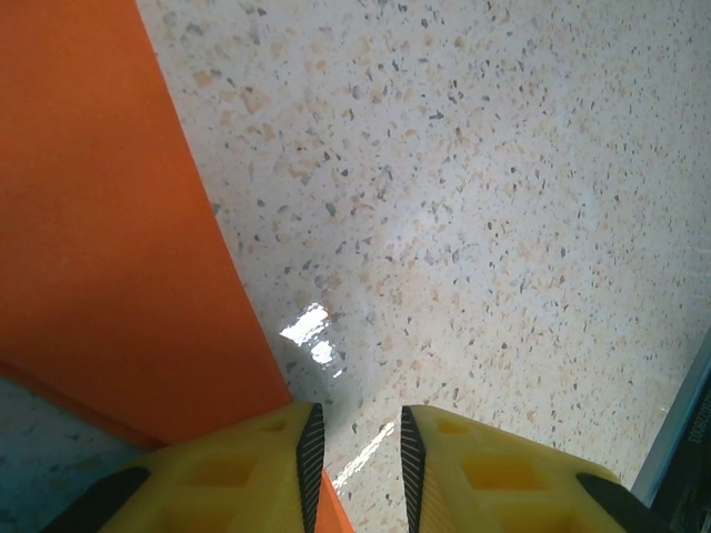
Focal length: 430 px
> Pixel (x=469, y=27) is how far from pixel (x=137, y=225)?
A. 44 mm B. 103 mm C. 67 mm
B
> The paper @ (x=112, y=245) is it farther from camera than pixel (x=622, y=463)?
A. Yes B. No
B
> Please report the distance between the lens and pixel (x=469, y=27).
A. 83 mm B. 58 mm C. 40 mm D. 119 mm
D
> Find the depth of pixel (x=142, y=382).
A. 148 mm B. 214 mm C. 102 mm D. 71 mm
D
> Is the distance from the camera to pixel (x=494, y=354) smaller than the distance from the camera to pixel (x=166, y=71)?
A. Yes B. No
B
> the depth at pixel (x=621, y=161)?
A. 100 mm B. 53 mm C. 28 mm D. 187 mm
D
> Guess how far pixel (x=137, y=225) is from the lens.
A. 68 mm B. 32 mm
A
